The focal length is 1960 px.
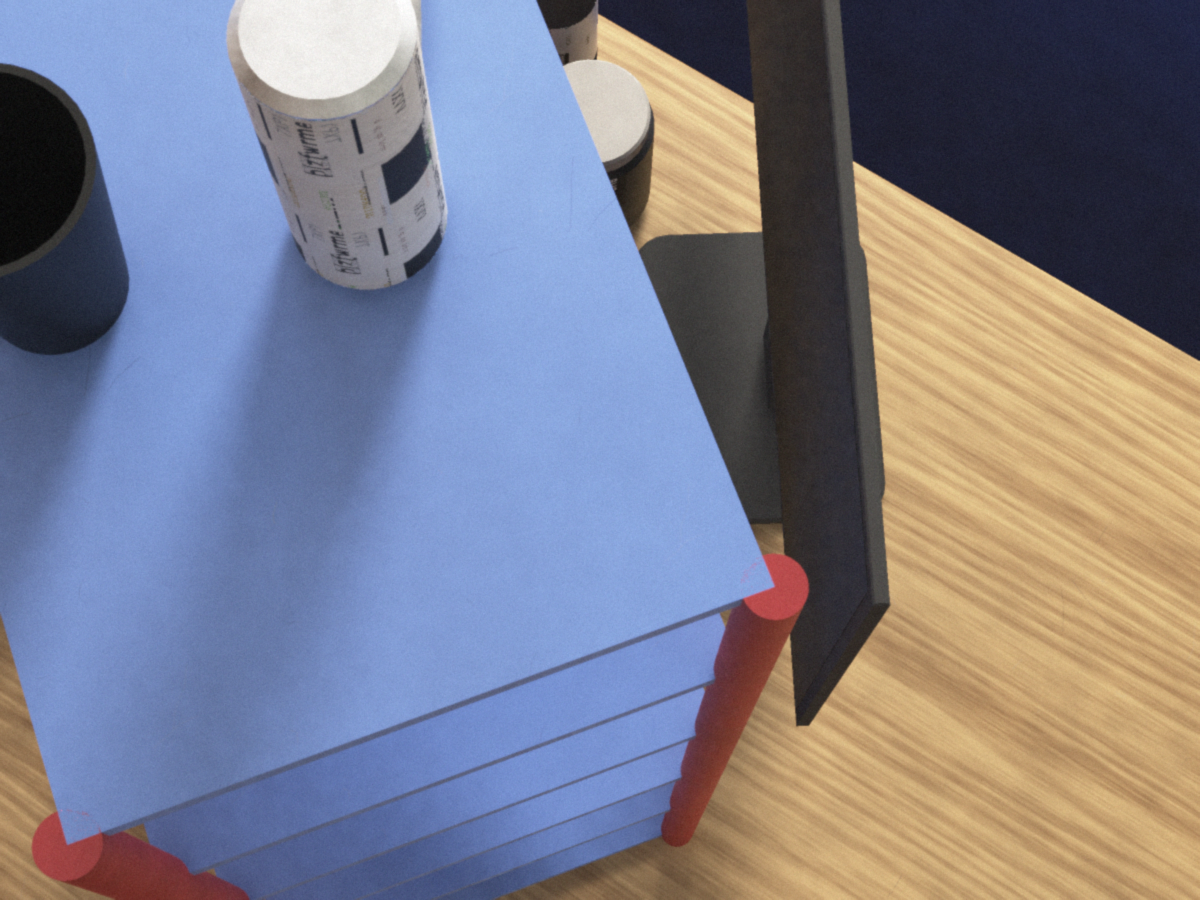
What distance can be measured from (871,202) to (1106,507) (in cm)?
28.2

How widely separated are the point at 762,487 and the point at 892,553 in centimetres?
10.2

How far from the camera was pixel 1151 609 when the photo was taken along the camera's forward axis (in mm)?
1367

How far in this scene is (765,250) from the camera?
1283 mm

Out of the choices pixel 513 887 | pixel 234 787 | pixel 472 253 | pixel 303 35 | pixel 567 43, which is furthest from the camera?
pixel 567 43

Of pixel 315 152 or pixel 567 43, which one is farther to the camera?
pixel 567 43

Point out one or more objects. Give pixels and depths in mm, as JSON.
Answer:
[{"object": "can", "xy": [344, 132], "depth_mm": 548}]

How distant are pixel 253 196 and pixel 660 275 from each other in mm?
773

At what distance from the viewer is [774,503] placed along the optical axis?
1.38 meters

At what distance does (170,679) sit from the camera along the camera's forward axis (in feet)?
2.05

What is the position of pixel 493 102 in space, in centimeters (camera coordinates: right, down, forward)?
(-3.7, -12.1, 68.5)

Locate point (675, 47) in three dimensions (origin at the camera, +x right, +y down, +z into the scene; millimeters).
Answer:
(80, -428, 2088)

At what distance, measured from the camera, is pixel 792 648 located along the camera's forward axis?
47.53 inches

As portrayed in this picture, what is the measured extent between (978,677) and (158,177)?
0.83 metres

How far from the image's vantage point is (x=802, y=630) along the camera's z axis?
1.15 meters

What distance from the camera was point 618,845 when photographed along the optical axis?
130.7 cm

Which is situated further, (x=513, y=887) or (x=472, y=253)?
(x=513, y=887)

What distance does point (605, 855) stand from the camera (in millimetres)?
1305
